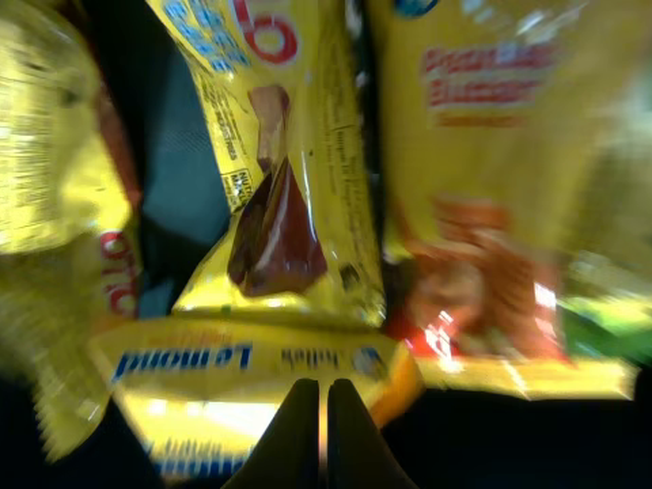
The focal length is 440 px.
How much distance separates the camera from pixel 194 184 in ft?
0.38

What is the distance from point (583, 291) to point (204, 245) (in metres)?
0.09

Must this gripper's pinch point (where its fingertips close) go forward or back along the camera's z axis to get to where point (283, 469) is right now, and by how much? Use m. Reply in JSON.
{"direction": "back", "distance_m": 0.037}

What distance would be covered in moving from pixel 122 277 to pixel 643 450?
157 millimetres

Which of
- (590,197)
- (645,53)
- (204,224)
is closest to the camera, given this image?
(645,53)

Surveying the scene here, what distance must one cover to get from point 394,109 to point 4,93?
0.07 m

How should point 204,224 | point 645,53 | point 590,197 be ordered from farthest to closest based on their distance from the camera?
point 204,224 → point 590,197 → point 645,53

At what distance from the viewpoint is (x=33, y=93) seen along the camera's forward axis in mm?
84

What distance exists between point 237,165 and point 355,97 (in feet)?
0.11

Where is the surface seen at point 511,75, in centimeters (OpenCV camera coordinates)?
(3.2, -2.9, 7.5)

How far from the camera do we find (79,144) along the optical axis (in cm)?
9.2

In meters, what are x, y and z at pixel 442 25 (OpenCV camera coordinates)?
(0.020, -0.038, 0.077)

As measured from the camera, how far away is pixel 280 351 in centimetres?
10.1

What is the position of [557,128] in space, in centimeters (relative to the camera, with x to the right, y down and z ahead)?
(3.9, -2.0, 7.5)

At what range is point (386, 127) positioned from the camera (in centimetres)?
9.3

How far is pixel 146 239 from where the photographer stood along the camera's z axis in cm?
12.0

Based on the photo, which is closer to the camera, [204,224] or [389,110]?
[389,110]

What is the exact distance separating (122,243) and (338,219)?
57 millimetres

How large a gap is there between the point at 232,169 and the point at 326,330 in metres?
0.04

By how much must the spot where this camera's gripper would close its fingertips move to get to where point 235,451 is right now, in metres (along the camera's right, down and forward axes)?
(-0.019, 0.013, 0.004)

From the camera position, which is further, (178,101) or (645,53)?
(178,101)

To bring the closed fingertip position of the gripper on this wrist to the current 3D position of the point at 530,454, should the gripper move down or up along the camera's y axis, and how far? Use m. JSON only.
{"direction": "down", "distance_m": 0.029}

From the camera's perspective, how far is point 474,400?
0.14 metres

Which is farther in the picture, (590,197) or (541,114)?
(590,197)

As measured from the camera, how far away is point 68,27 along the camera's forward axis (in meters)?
0.09

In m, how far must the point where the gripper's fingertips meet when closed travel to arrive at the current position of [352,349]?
0.01

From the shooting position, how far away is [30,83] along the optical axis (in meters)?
0.08
